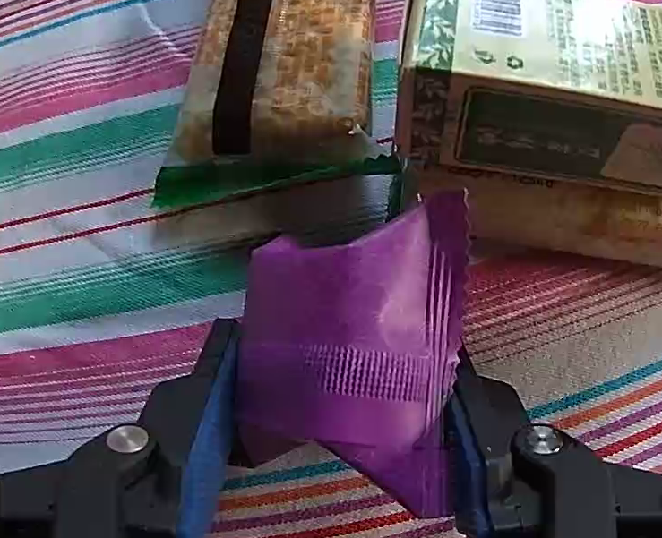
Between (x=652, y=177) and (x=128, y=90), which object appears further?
(x=128, y=90)

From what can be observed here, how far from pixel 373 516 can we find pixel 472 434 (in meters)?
0.042

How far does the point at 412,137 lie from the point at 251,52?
4.9cm

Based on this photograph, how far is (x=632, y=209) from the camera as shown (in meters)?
0.111

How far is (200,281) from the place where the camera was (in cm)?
13.3

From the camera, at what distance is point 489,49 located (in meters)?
0.088

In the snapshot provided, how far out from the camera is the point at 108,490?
0.236ft

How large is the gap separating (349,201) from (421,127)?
0.037m

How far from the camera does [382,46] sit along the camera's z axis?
0.148 metres

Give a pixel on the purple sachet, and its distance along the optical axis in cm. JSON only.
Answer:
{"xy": [361, 353], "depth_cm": 9.3}

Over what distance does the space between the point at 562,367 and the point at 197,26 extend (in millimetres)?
141

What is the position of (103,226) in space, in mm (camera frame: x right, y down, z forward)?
(-61, -10, 138)

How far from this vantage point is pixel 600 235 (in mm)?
115

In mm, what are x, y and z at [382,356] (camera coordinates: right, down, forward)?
(9, 15, 93)

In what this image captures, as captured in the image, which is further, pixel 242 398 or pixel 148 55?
pixel 148 55

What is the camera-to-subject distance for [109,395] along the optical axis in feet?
0.414

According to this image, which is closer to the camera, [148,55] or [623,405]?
[623,405]

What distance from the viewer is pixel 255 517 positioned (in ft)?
0.384
